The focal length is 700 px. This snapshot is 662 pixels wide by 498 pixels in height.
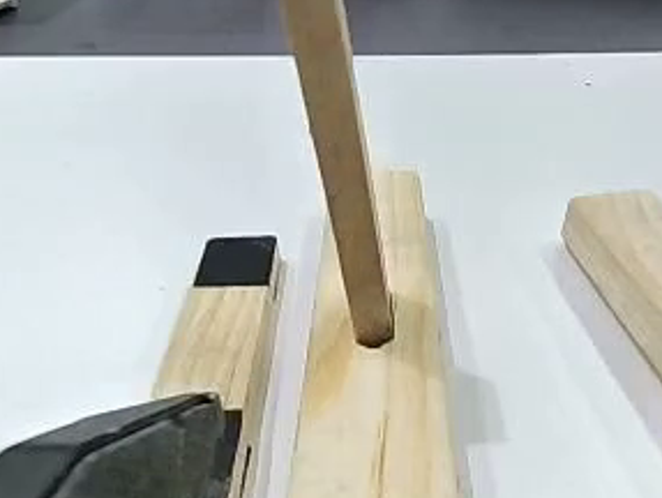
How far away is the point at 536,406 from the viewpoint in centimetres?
18.4

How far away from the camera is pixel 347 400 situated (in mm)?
158

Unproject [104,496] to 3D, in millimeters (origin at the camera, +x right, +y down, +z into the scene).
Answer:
(-23, 25, 73)

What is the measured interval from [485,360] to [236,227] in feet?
0.43

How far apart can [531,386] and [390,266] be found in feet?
0.18

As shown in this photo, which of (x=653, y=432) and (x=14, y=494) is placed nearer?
(x=14, y=494)

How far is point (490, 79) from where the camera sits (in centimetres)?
46.6

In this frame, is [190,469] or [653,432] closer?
[190,469]

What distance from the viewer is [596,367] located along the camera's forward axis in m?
0.20

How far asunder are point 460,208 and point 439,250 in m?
0.04

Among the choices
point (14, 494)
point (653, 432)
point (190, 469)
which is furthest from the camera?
point (653, 432)

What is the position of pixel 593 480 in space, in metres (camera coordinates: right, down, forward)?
(0.064, 0.056, 0.158)

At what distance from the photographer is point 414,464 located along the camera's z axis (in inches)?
5.40

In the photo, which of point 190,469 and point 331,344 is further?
point 331,344

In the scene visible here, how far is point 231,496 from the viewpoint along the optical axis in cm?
16.0

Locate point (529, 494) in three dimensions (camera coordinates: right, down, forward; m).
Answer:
(0.047, 0.058, 0.156)

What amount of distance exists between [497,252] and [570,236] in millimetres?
29

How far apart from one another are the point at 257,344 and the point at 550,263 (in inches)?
4.58

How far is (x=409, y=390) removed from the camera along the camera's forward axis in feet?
0.52

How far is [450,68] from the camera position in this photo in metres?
0.49

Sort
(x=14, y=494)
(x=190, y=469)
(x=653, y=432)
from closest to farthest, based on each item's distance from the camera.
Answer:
(x=14, y=494)
(x=190, y=469)
(x=653, y=432)

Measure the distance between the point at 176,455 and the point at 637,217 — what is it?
0.20 m

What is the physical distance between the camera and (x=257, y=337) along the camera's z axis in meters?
0.20
